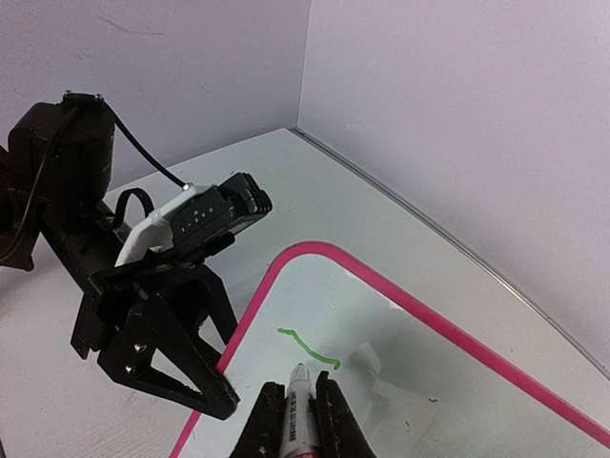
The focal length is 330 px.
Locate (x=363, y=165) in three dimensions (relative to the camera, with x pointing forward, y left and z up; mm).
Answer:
(677, -140, 137)

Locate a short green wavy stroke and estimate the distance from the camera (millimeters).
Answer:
[307,348], 139 millimeters

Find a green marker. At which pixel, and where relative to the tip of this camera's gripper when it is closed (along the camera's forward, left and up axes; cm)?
[301,420], offset (-2.2, 0.1, 0.4)

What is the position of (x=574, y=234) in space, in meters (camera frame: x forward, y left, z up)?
(0.370, -0.414, -0.006)

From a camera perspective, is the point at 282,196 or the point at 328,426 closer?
the point at 328,426

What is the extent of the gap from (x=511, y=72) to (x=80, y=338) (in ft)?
1.832

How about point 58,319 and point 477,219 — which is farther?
point 477,219

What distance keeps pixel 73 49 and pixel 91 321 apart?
1.462 ft

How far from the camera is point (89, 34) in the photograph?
365mm

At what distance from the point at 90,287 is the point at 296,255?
111 millimetres

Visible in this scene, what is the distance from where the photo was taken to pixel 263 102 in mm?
688

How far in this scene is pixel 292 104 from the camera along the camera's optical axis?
74.6 centimetres

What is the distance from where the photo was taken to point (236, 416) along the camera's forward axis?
6.38 inches

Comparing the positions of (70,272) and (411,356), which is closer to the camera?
(411,356)

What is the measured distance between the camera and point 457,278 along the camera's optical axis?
46.7 cm

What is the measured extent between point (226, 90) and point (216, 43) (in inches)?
4.03

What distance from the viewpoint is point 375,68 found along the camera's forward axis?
1.805ft

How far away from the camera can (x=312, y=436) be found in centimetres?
6.6

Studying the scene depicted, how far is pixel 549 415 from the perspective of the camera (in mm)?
96
